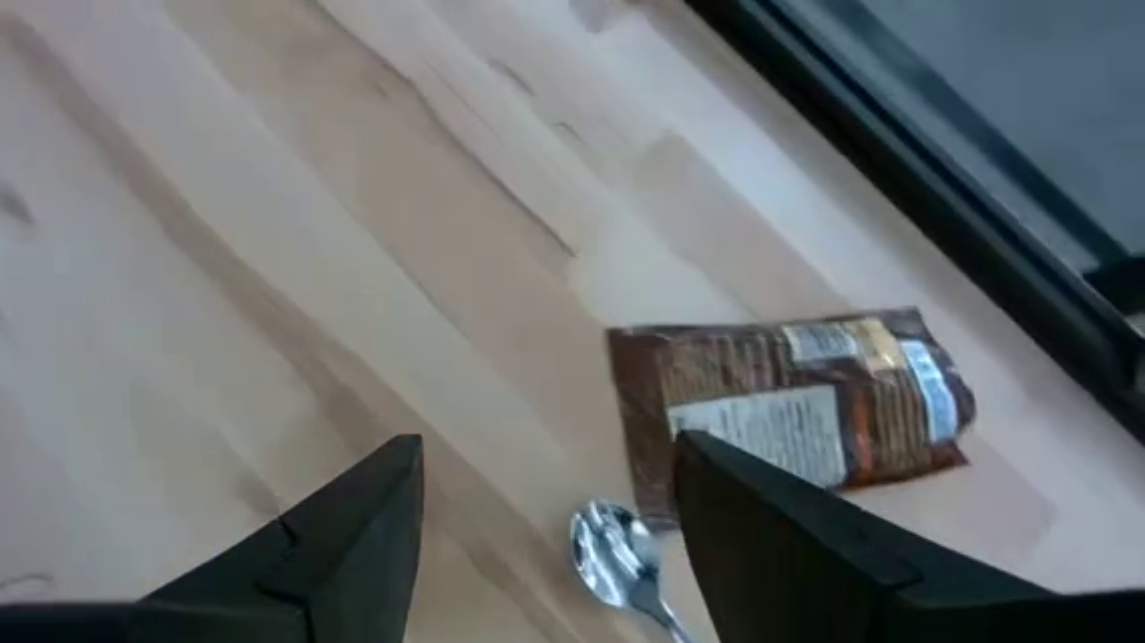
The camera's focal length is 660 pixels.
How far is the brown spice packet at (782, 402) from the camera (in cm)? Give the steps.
True span ≈ 13.0 cm
Opposite edges: (626, 431), (957, 370)
Span in the image = √((957 - 626)² + (431 - 370)²) = 337 px
Distance = focal length × true span / span in the image = 660 × 13.0 / 337 = 25.5 cm
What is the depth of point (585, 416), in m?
0.255
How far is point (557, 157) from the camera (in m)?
0.277
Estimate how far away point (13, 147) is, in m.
0.249
